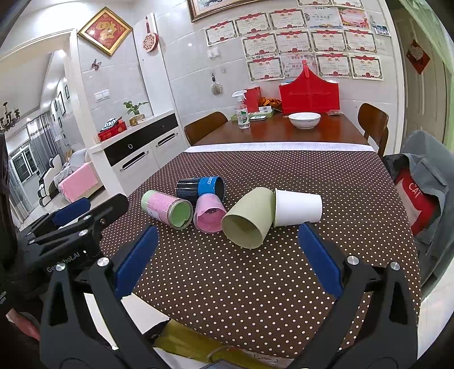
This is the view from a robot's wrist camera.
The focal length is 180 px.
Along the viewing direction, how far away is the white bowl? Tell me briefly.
735 mm.
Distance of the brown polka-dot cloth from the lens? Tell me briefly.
Close to 202 mm.
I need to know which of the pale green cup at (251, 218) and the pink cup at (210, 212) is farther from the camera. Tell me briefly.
The pink cup lies farther out.
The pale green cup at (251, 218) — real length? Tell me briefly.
Probably 118 mm.
